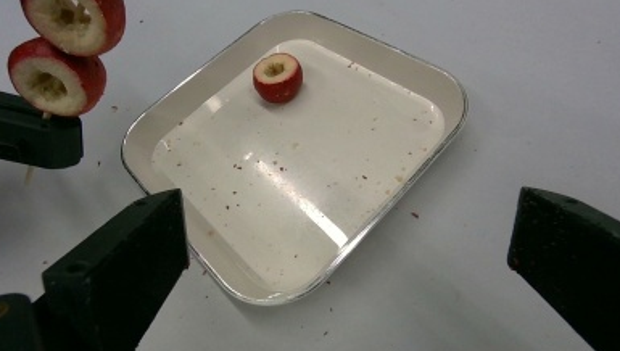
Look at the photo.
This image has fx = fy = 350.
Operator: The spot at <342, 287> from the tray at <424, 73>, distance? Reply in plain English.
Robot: The Euclidean distance from the spot at <342, 287> to the tray at <424, 73> measures 12.0 cm.
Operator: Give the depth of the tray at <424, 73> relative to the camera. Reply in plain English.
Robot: The tray at <424, 73> is at a depth of 18.8 cm.
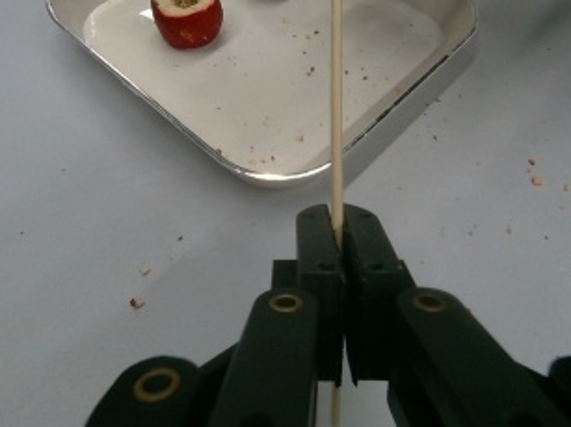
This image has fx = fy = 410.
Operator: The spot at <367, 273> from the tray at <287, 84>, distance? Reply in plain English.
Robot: The Euclidean distance from the spot at <367, 273> to the tray at <287, 84> measures 12.2 cm.
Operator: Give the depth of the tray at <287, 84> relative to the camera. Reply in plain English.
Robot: The tray at <287, 84> is at a depth of 17.4 cm.
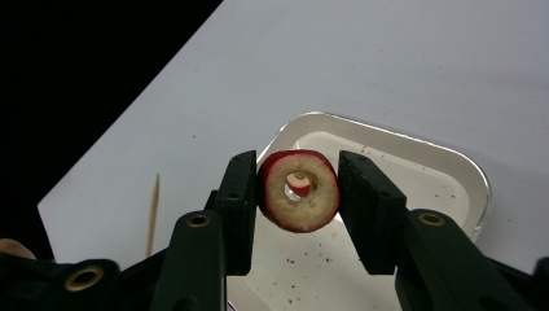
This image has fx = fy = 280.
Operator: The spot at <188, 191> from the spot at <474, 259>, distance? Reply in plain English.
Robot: The Euclidean distance from the spot at <188, 191> to the spot at <474, 259> measures 26.1 cm.
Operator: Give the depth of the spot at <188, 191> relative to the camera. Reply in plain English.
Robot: The spot at <188, 191> is at a depth of 28.3 cm.
